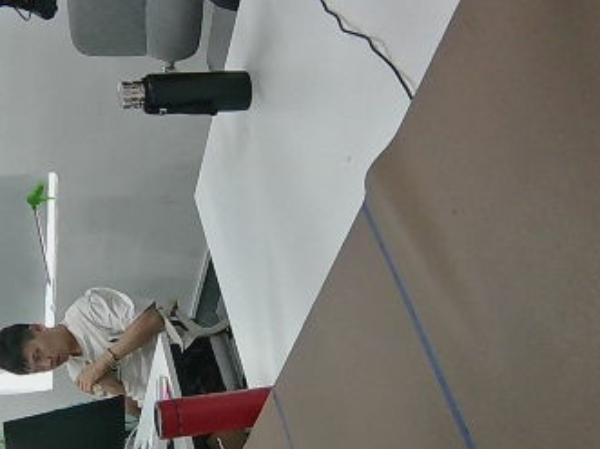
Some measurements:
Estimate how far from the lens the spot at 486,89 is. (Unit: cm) ~67.3 cm.
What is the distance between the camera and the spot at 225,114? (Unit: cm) ~162.3 cm.
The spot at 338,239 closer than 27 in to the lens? No.
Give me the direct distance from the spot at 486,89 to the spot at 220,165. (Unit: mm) ~1038 mm.
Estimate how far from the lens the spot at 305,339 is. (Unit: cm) ~104.9 cm.
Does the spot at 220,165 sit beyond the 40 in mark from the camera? Yes.
